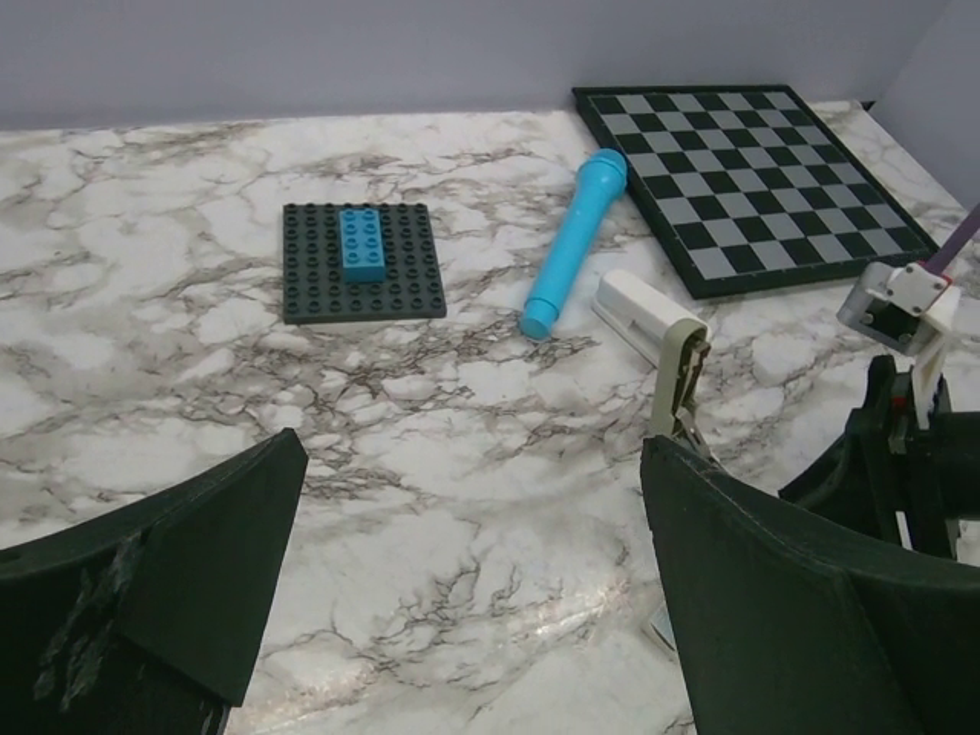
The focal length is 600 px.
Query: will need to grip the blue brick, how wide is it
A) 7 mm B) 15 mm C) 64 mm D) 30 mm
Result: D
Query: Looking at this photo, what's the depth of the blue brick?
A) 247 mm B) 127 mm C) 482 mm
Result: C
Query: The dark studded baseplate at <317, 297> is how far from the camera?
A) 906 mm B) 248 mm C) 474 mm D) 130 mm
Result: C
